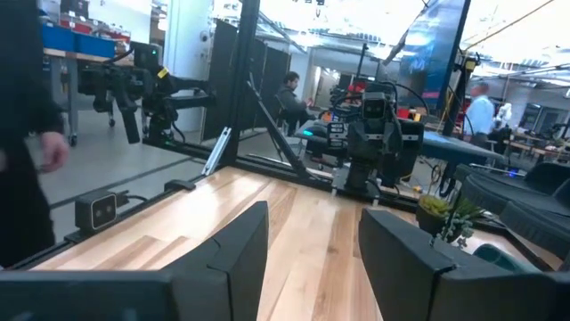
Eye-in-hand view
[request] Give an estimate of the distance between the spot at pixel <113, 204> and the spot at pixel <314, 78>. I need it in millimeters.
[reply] 4533 mm.
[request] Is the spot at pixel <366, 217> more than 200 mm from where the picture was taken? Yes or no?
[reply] No.
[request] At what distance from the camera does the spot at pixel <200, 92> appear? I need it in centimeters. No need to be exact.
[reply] 94 cm.
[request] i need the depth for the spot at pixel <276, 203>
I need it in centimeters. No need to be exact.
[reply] 63 cm.
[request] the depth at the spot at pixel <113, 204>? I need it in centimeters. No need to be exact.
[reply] 43 cm.
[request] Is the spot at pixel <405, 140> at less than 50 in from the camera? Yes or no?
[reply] Yes.
